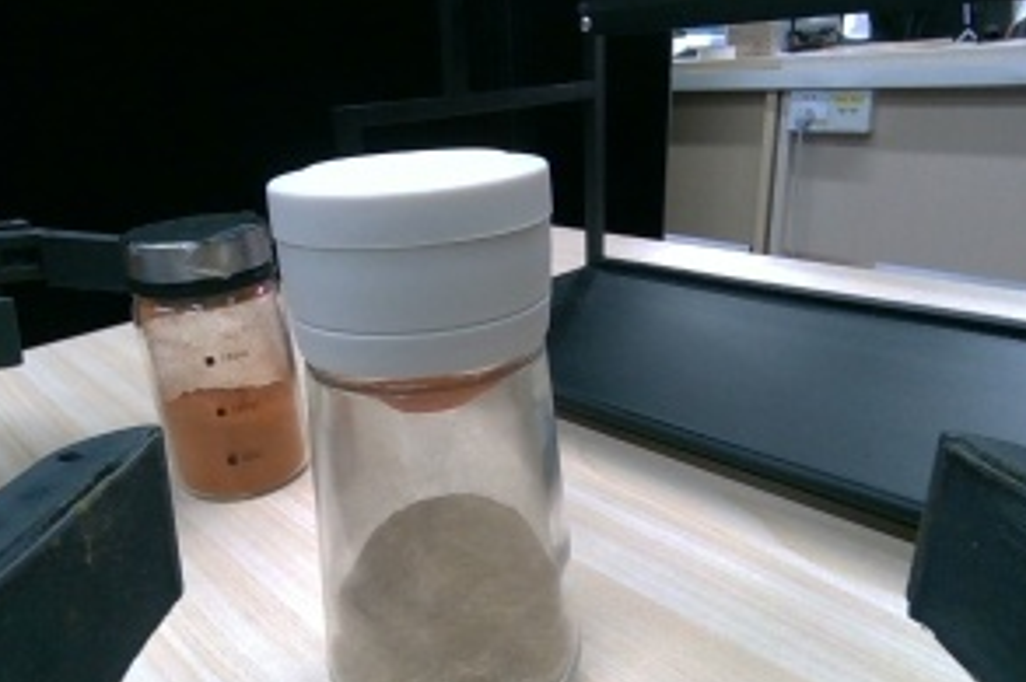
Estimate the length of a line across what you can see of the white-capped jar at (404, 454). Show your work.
True size ≈ 5.5 cm
Edges: (314, 460), (555, 445)
Size in pixels = sqrt((555 - 314)^2 + (460 - 445)^2) = 241 px
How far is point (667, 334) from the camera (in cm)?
41.8
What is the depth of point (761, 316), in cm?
43.2
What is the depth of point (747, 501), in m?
0.29
